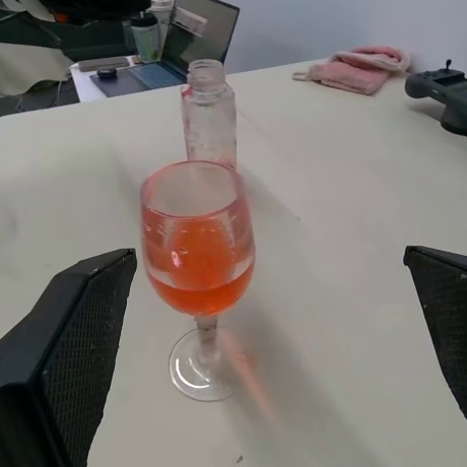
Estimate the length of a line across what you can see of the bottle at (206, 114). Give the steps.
Actual size ≈ 5.3 cm
Edges: (183, 115), (235, 114)
Size in the image = √((235 − 183)² + (115 − 114)²) = 52 px
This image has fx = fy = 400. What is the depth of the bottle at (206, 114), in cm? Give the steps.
Distance from the camera = focal length × actual size ÷ size in the image = 400 × 5.3 ÷ 52 = 40.8 cm
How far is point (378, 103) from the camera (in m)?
0.696
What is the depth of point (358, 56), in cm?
76.5
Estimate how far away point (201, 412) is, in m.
0.291
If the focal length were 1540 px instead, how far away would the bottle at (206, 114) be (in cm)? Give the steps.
Distance from the camera = focal length × actual size ÷ size in the image = 1540 × 5.3 ÷ 52 = 157.0 cm
